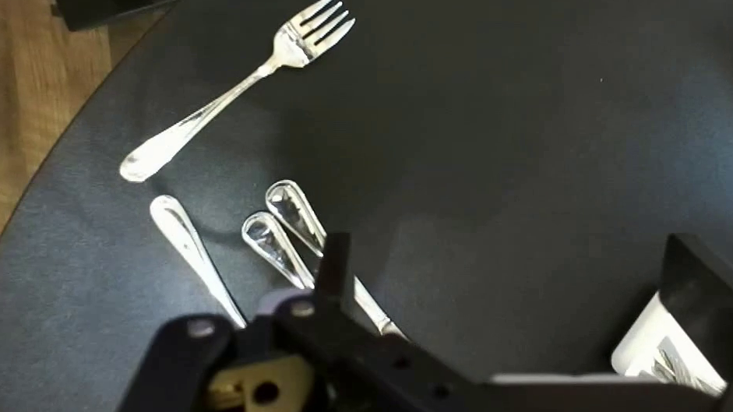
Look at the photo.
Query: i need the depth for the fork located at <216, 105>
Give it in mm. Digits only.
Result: 362
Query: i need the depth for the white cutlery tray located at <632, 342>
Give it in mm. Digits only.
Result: 402
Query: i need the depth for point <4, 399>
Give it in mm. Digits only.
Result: 347
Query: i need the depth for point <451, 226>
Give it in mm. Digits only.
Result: 392
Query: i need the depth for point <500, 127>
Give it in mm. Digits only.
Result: 396
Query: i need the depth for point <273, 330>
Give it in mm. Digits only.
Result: 113
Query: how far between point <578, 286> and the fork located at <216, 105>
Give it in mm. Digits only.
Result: 281
